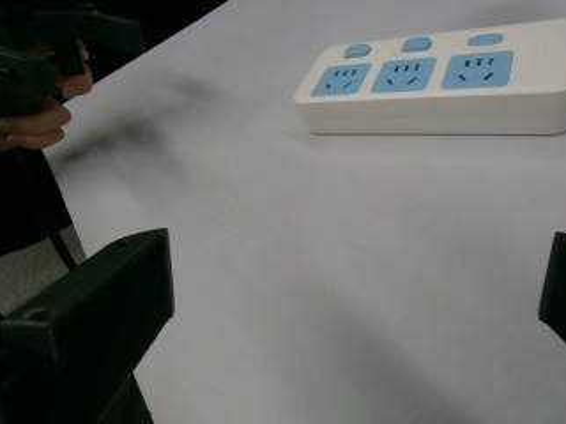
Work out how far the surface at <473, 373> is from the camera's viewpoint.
140 millimeters.
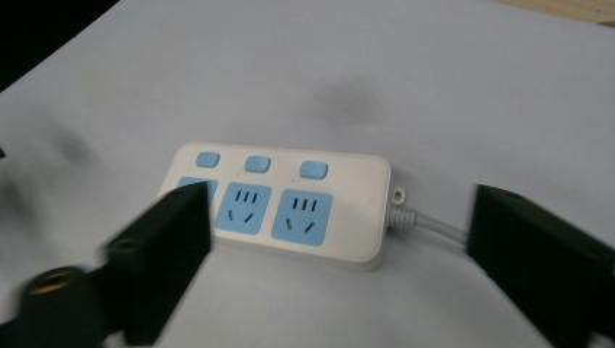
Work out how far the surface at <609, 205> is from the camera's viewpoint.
183 millimeters.
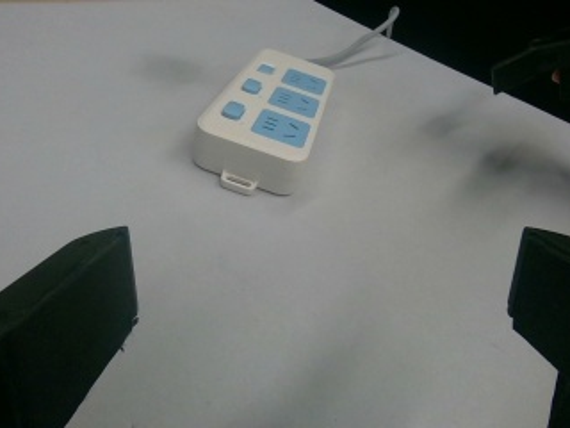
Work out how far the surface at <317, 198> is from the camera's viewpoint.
254 millimeters.
